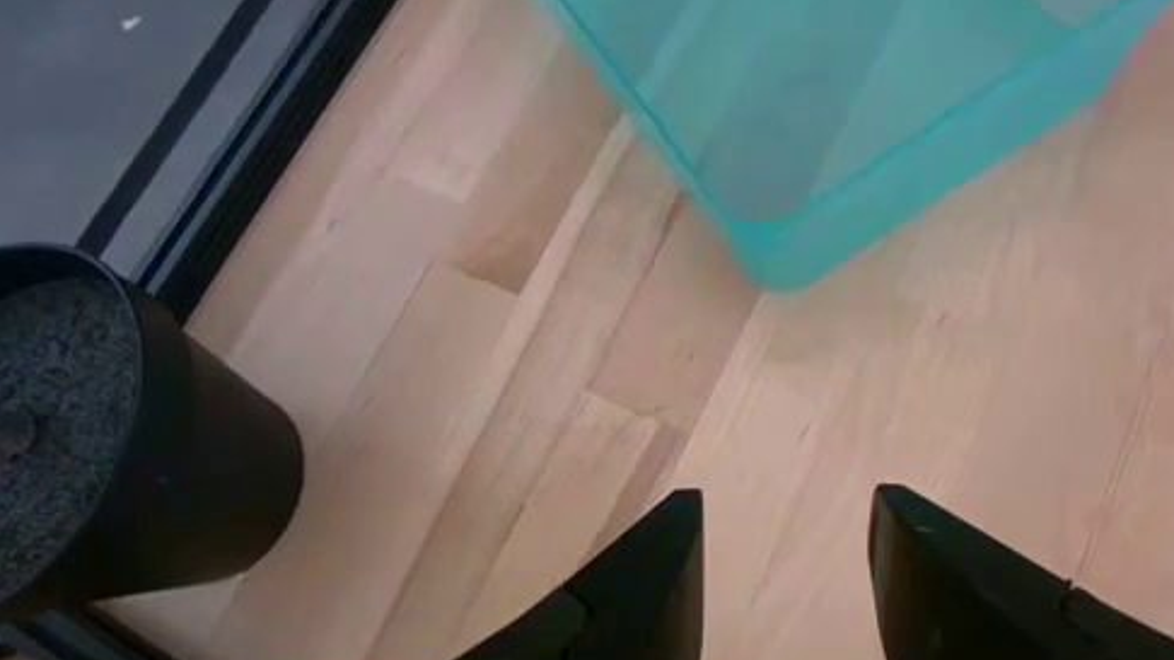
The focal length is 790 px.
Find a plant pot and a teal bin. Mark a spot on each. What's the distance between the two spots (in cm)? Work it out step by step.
Plant pot: at (138, 504), depth ≈ 23.0 cm
Teal bin: at (829, 76), depth ≈ 33.6 cm
Gap in the image plane ≈ 28.0 cm
Depth gap = 33.6 - 23.0 = 10.6 cm
Total distance = √(gap in the image plane² + depth gap²) = √(28.0² + 10.6²) = 29.9 cm
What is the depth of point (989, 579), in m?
0.076
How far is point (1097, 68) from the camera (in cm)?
28.0
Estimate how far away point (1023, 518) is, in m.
0.268
